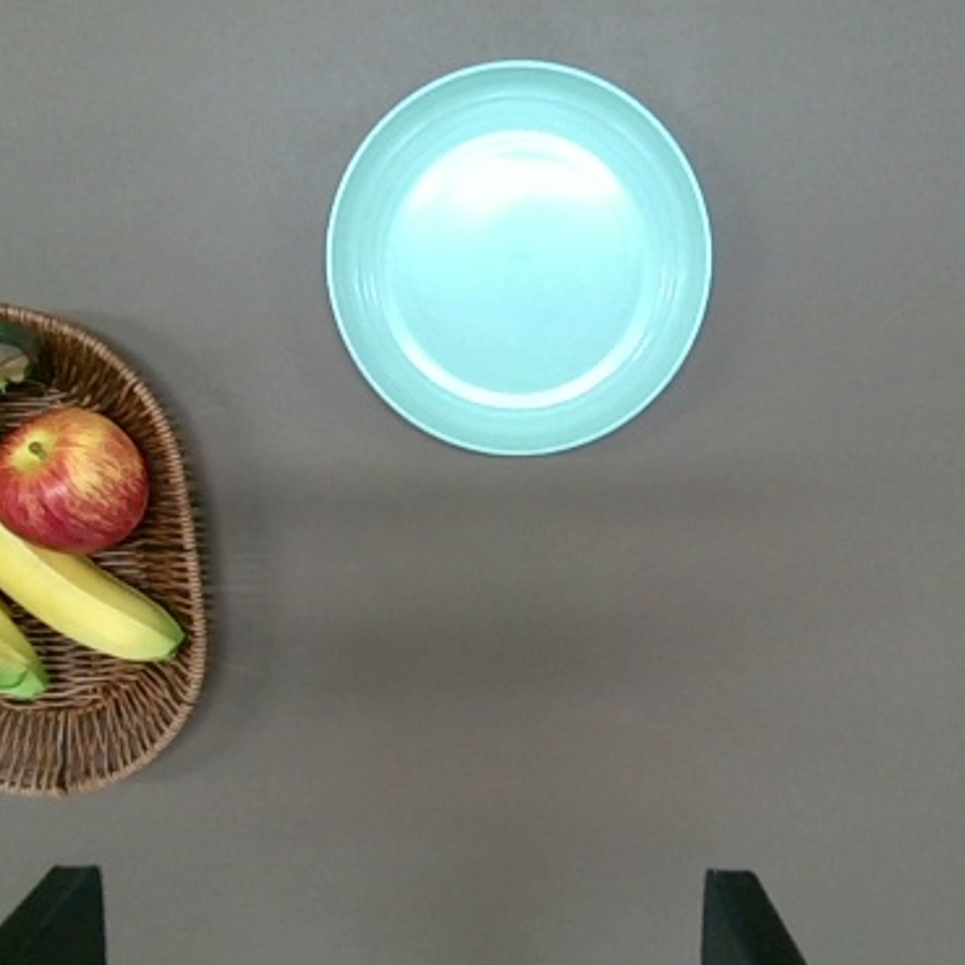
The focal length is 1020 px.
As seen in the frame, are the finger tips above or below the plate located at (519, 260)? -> below
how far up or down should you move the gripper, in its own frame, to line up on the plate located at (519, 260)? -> 161 mm up
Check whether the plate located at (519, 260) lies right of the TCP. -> yes
